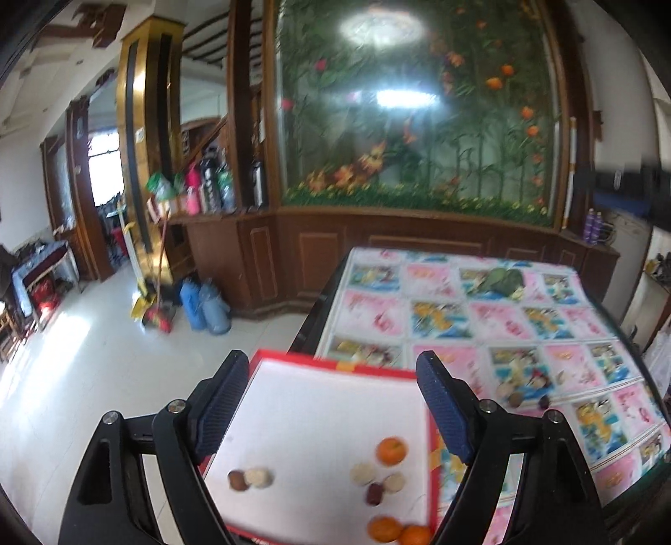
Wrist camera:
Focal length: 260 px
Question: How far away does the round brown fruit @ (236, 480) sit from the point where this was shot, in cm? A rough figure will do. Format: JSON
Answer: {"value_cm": 20}

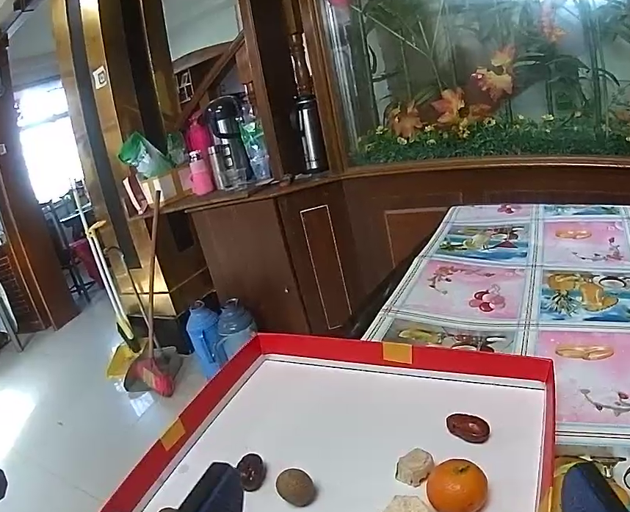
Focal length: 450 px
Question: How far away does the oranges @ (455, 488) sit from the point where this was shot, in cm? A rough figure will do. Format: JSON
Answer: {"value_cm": 21}

